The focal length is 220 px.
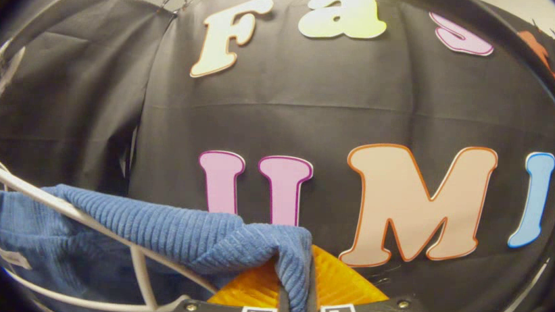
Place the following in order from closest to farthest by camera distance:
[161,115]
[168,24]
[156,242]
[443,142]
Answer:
[156,242] → [443,142] → [161,115] → [168,24]

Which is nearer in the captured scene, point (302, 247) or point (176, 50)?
point (302, 247)

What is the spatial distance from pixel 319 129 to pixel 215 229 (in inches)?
14.77

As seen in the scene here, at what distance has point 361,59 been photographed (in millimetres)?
437

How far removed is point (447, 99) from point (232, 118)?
1.718ft

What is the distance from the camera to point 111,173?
57.8 centimetres

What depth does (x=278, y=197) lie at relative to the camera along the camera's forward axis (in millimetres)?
457

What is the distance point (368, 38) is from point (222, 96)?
1.376ft

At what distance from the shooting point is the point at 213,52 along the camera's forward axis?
0.581 m

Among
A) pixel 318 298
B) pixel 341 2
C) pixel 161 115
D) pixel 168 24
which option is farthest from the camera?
pixel 168 24

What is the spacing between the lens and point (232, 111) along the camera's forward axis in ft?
1.737

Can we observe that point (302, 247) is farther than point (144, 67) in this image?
No

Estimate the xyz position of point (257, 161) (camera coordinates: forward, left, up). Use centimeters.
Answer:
(49.0, 4.6, -1.3)

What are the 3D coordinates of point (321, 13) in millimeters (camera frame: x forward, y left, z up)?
(491, -116, 472)

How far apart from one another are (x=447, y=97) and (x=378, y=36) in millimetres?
245

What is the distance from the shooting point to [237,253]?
0.100 metres

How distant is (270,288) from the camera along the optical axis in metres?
0.087

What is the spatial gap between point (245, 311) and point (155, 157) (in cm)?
67.6

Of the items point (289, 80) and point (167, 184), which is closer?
point (289, 80)

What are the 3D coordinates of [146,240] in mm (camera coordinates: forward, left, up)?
(100, 78, -55)

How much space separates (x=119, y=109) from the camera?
1.933 feet

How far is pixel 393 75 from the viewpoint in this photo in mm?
408

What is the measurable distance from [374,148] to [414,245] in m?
0.257
